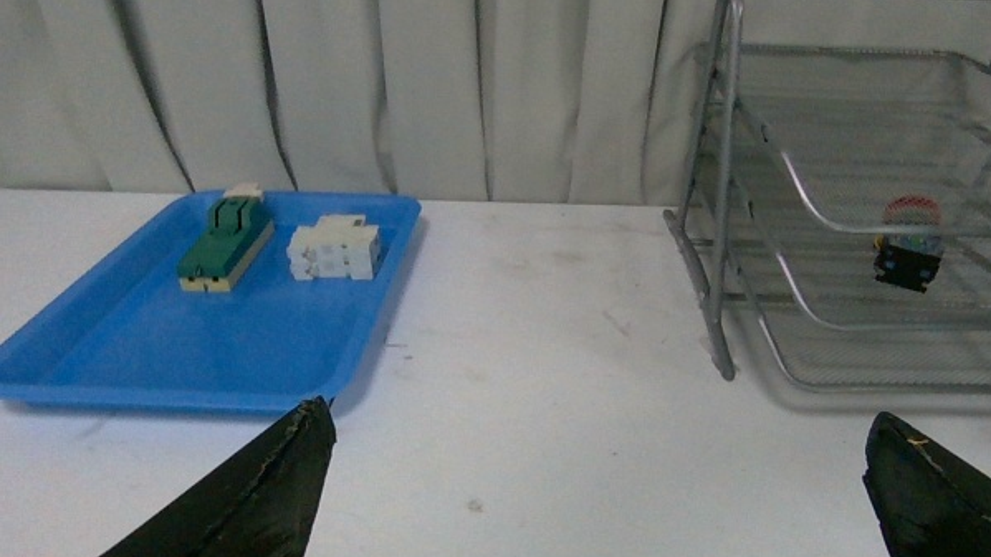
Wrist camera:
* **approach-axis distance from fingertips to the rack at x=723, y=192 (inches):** 15.2
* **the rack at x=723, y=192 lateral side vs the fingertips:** right
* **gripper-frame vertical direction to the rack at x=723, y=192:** down
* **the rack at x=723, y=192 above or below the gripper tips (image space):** above
